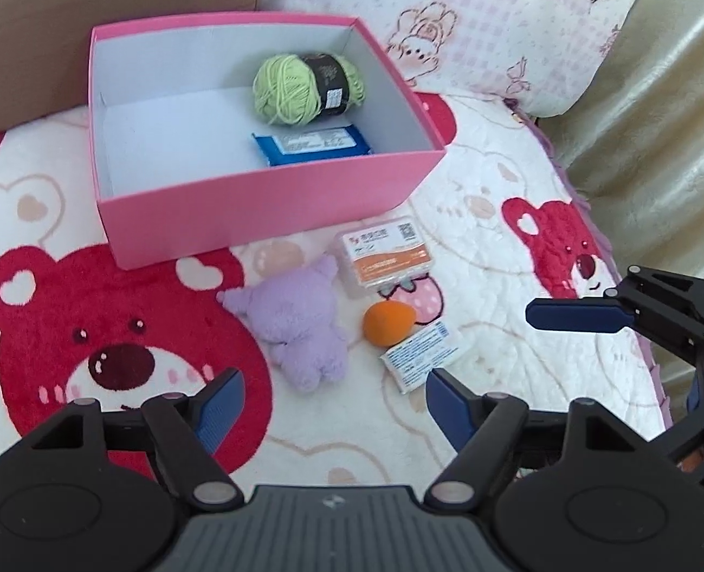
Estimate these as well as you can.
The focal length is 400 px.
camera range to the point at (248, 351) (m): 0.32
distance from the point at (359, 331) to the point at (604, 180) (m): 0.79
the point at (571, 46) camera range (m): 0.51
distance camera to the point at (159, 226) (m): 0.26
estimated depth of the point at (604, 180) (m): 0.80
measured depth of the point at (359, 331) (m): 0.36
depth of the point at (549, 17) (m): 0.45
